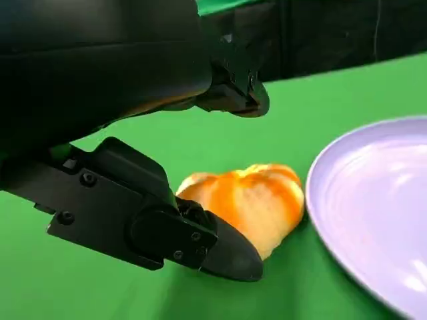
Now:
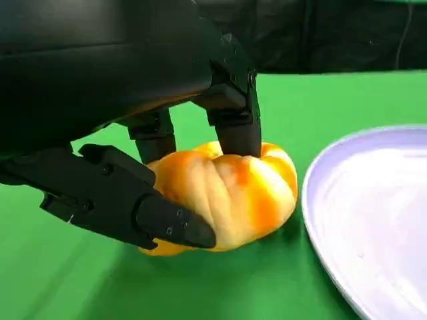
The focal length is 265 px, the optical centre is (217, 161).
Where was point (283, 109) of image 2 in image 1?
[276, 116]
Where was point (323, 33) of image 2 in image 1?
[301, 33]
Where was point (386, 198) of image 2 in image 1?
[381, 187]
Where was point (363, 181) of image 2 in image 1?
[359, 175]
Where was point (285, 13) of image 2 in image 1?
[262, 20]
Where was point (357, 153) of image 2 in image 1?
[349, 150]
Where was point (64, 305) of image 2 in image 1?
out of view
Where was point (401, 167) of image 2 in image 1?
[391, 156]
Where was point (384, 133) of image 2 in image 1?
[371, 128]
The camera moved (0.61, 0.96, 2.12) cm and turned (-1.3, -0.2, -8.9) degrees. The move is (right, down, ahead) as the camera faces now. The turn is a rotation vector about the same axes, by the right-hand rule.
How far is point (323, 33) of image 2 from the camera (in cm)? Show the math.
Match in image 1: (301, 33)
Lens distortion: small
Without the rotation = (301, 33) rotated by (1.3, 0.2, 8.9) degrees = (322, 40)
Disparity in y = 40 - 33 = 7 px, too small to triangulate
Estimated depth: about 67.2 cm
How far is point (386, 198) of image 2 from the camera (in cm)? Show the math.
Match in image 1: (381, 187)
Lens distortion: small
Without the rotation = (381, 187) rotated by (1.3, 0.2, 8.9) degrees = (376, 206)
Disparity in x = 376 - 386 = -10 px
Pixels from centre = 376 - 217 = 159 px
Depth = (focal length * move right - pixels from centre * move ahead) / disparity = (265 * 0.61 - 159 * 2.12) / (-10) = (161.65 - 337.08) / (-10) = -175.43 / (-10) = 17.5 cm
